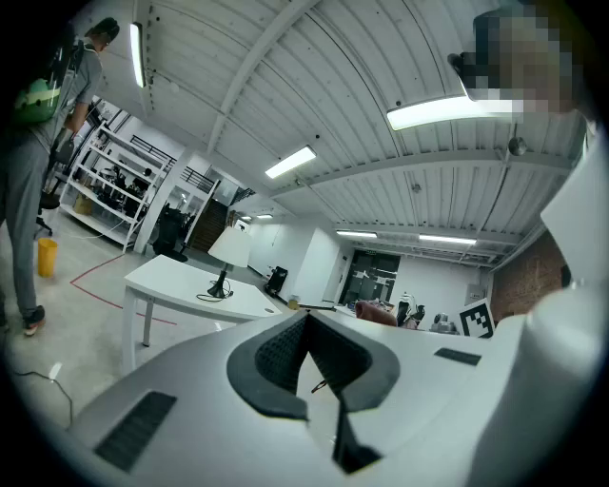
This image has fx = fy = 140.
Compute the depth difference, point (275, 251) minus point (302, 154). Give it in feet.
Around 10.2ft.

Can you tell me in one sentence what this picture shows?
A fisheye view from a gripper looks across a large indoor workspace with white tables, a lamp, shelving, long ceiling lights and people nearby.

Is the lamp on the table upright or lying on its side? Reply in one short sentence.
The lamp is standing upright.

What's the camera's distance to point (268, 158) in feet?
Around 8.8ft.

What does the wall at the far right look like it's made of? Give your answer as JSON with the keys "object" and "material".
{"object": "wall at the far right", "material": "brick"}

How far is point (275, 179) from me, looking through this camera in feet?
Around 11.1ft.

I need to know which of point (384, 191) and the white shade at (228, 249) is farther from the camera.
Point (384, 191).

